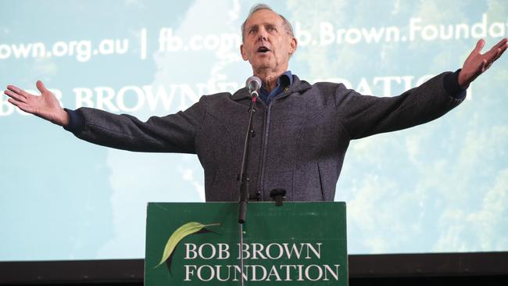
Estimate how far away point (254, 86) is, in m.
5.113
